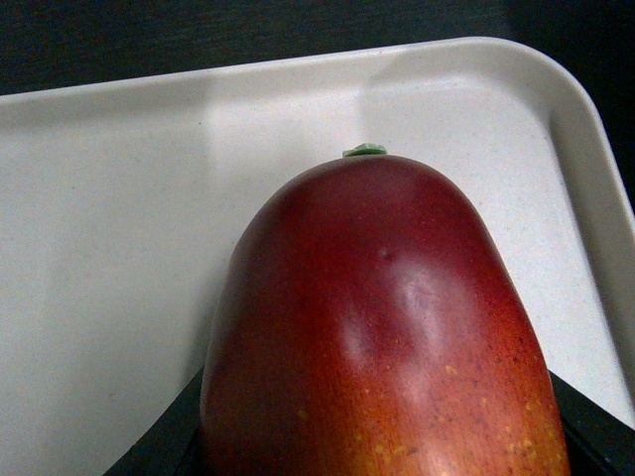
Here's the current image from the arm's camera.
[INFO] farther object (the surface at [55, 287] | the dark red mango near [382, 328]): The surface at [55, 287]
[INFO] farther object (the surface at [351, 175] | the surface at [614, 266]): The surface at [614, 266]
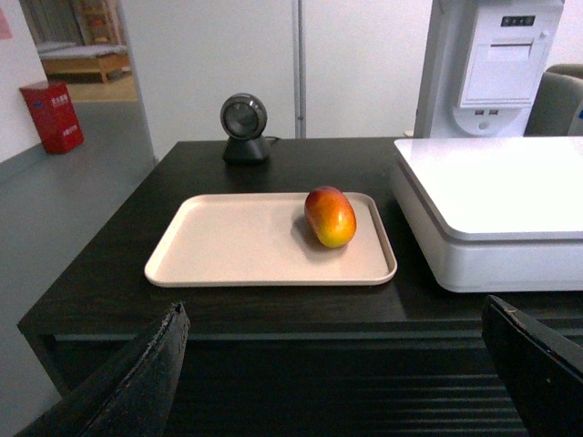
[INFO] farther object (the beige tray near [229, 247] | the round scanner near [244, 127]): The round scanner
[INFO] farther object (the surface at [533, 298] | the surface at [244, 119]): The surface at [244, 119]
